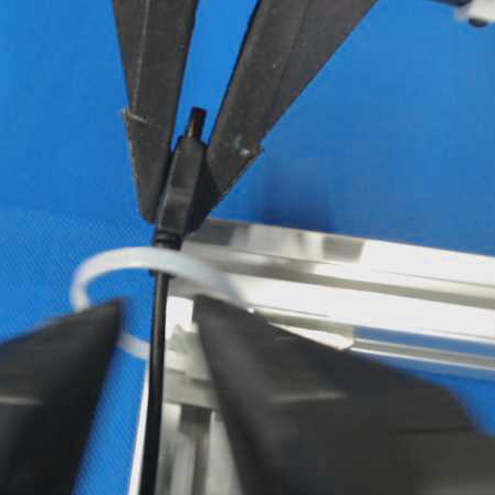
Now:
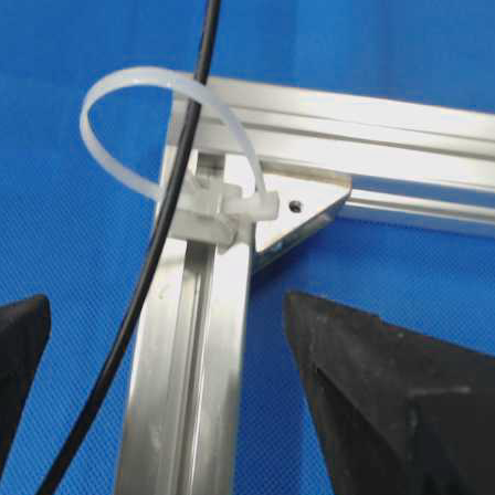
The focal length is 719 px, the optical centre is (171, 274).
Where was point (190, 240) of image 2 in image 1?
[185, 404]
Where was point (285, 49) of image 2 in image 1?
[283, 175]
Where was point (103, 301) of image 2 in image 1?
[93, 455]
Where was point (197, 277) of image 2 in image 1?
[193, 444]
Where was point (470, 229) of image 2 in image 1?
[478, 374]
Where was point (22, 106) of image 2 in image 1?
[12, 239]
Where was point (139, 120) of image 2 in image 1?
hidden
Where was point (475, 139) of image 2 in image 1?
[482, 286]
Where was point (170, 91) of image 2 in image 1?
hidden
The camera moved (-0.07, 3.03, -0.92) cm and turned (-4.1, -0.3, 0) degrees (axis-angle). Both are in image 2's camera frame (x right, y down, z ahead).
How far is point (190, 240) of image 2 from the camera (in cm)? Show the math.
Same point in image 1: (185, 404)
Lens distortion: small
With the camera's turn undone = (185, 404) rotated by (4.1, 0.3, 0) degrees = (189, 351)
Disparity in y = 351 - 240 = 111 px
Pixels from centre = 351 - 274 = 77 px
Depth = (focal length * move down - pixels from centre * move ahead) / disparity = (719 * 3.03 - 77 * (-0.92)) / 111 = (2178.57 - (-70.84)) / 111 = 2249.41 / 111 = 20.3 cm
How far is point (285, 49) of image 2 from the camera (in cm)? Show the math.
Same point in image 1: (283, 175)
Lens distortion: small
With the camera's turn undone = (283, 175) rotated by (4.1, 0.3, 0) degrees = (288, 122)
Disparity in y = 122 - 49 = 73 px
Pixels from centre = 122 - 274 = -152 px
Depth = (focal length * move down - pixels from centre * move ahead) / disparity = (719 * 3.03 - (-152) * (-0.92)) / 73 = (2178.57 - 139.84) / 73 = 2038.73 / 73 = 27.9 cm
